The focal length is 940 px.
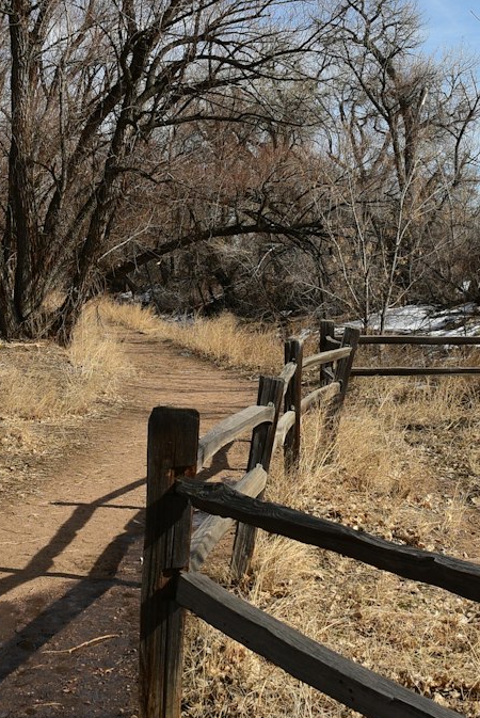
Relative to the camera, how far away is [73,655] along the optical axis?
18.4 feet

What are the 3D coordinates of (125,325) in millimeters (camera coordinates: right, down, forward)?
(-3231, -957, 26449)

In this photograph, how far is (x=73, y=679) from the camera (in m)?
5.30

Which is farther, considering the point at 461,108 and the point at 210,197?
the point at 461,108

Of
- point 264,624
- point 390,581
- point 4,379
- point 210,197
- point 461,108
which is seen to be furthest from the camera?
point 461,108

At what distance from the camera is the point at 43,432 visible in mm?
10878

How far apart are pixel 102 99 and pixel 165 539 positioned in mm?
14512

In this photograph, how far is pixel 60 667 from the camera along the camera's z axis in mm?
5433

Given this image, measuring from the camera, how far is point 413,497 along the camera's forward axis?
371 inches

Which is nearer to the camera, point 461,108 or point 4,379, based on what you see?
point 4,379

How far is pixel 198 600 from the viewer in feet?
12.3

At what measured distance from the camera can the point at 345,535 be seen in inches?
127

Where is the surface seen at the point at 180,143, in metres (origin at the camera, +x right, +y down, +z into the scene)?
(-1.25, -4.58, 19.61)

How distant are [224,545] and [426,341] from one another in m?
5.46

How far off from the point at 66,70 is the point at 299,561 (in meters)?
13.4

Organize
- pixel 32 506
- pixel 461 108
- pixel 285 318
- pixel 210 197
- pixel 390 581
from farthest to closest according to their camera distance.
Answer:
pixel 461 108 → pixel 285 318 → pixel 210 197 → pixel 32 506 → pixel 390 581

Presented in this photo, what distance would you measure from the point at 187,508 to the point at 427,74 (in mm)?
30588

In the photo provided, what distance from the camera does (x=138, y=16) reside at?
16721 millimetres

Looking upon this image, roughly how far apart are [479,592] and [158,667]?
61.8 inches

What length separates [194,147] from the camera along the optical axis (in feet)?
62.2

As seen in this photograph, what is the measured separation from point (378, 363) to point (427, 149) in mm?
18073

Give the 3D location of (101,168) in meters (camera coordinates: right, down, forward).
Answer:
(-2.67, -3.70, 17.83)

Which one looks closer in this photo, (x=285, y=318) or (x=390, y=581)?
(x=390, y=581)
